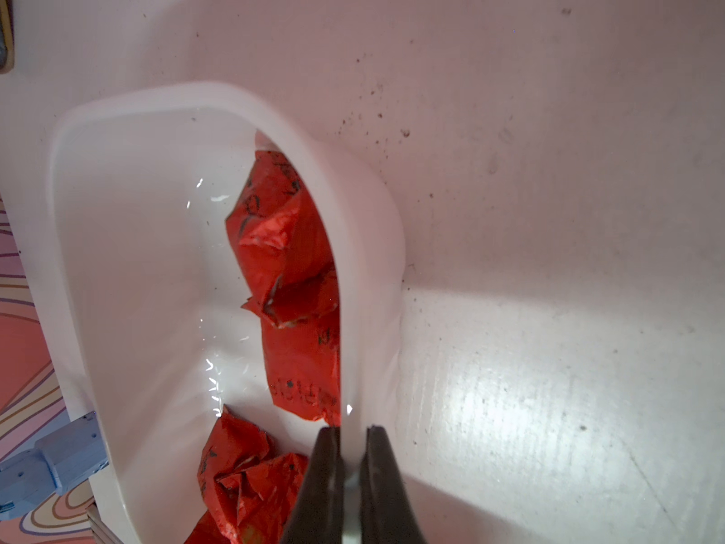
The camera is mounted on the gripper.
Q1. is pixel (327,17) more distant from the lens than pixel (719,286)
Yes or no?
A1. yes

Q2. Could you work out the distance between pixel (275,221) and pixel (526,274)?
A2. 0.092 meters

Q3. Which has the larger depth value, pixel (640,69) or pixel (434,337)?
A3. pixel (434,337)

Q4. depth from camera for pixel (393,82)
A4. 0.118 meters

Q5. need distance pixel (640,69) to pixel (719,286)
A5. 0.062 meters

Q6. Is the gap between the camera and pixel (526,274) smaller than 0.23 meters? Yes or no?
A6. yes

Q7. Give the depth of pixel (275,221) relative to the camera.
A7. 0.107 meters

